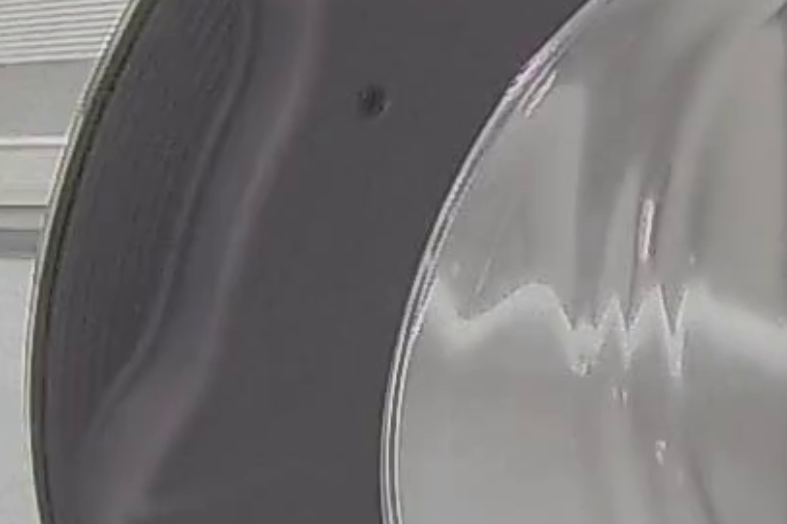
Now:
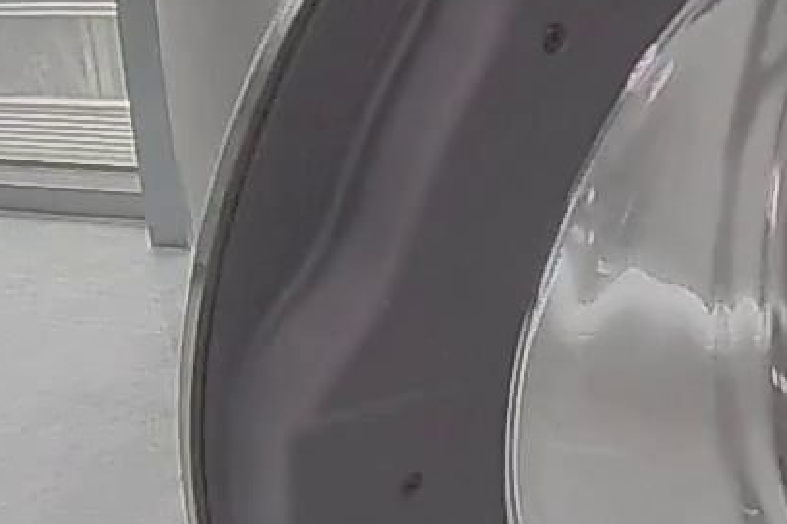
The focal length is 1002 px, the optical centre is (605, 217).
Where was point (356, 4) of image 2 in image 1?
[164, 79]
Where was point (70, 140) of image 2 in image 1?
hidden
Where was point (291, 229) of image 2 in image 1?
[120, 308]
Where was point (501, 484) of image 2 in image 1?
out of view
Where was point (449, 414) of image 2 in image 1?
[308, 487]
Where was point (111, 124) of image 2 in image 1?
hidden
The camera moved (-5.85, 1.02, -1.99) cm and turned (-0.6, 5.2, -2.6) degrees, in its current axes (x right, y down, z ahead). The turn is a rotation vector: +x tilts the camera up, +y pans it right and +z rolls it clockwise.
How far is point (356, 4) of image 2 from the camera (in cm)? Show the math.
Match in image 1: (164, 79)
Lens distortion: too large to triangulate
Depth by eye ≈ 22.0 cm
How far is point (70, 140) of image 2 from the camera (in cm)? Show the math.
Match in image 1: hidden, so can't triangulate
Depth by eye ≈ 147.5 cm
